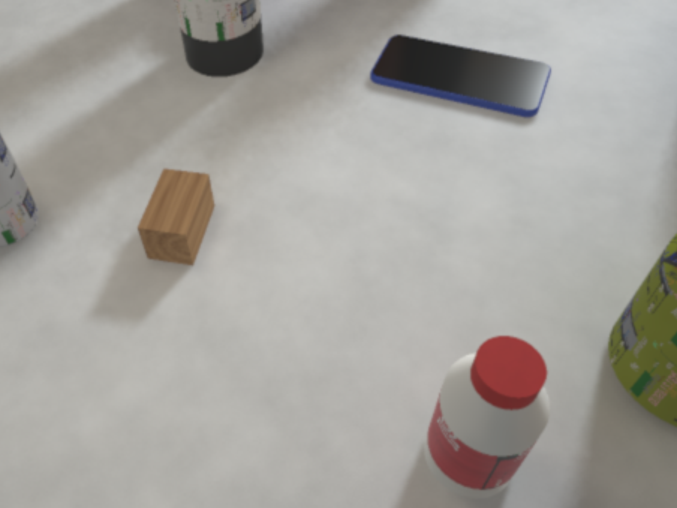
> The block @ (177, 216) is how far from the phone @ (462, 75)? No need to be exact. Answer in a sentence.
I'd say 287 millimeters.
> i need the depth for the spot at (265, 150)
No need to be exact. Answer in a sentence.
It's 536 millimeters away.
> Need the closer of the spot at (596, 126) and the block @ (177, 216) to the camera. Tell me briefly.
The block @ (177, 216).
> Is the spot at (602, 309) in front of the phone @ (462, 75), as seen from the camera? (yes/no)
Yes
